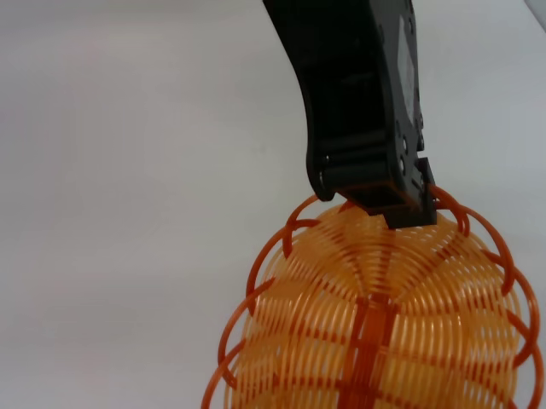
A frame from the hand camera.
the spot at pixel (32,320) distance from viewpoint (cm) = 30.1
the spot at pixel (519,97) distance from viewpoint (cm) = 33.1
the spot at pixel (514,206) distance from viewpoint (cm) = 30.7
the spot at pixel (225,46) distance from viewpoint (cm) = 36.0
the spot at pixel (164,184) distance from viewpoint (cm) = 32.8
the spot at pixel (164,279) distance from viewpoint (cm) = 30.5
